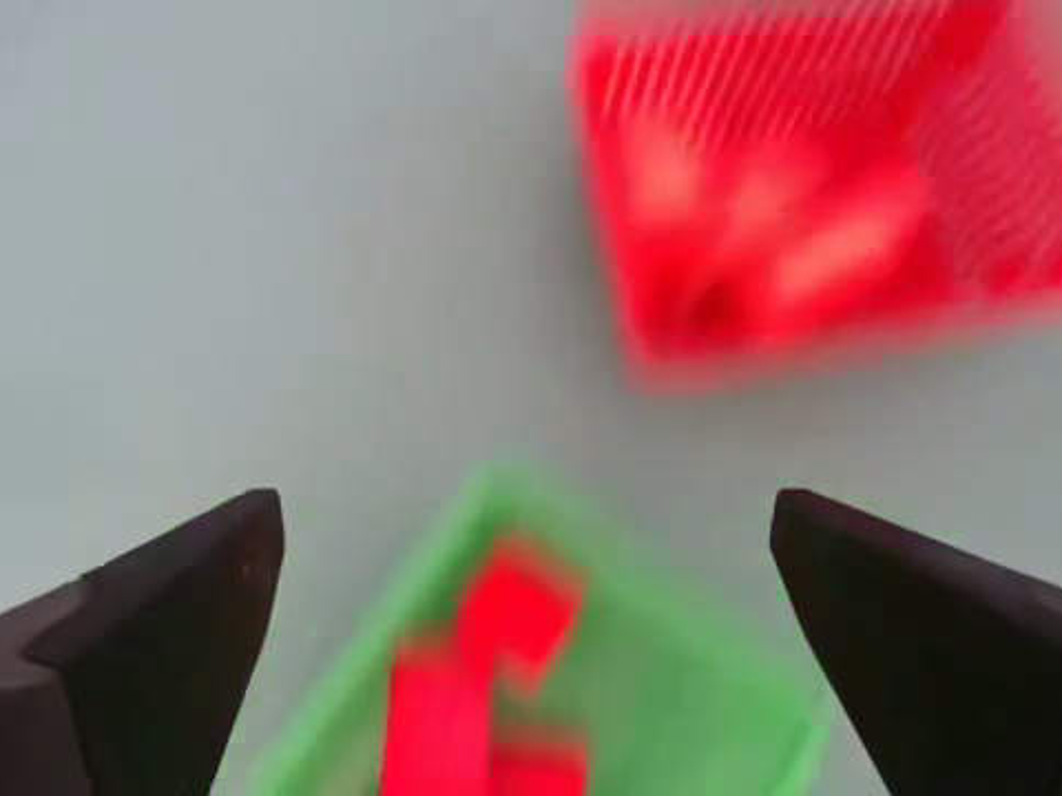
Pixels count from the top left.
> Not the length, the width: how wide is the bright red bar block at (518, 609) in inches? Reply in plain English.
A gripper closing on the bright red bar block at (518, 609) needs an opening of about 1.3 inches.
> For the log: distance between the green basket at (702, 719) and the bright red bar block at (518, 609) in inches? Reply in plain English.
The bright red bar block at (518, 609) lies at a distance from the green basket at (702, 719) of about 3.1 inches.
> Distance of the green basket from the lens in inches? Reply in plain English.
The green basket sits 9.0 inches from the camera.
> How far does the camera sit from the bright red bar block at (518, 609) in inches? Reply in plain English.
Relative to the camera, the bright red bar block at (518, 609) sits at a depth of 8.1 inches.
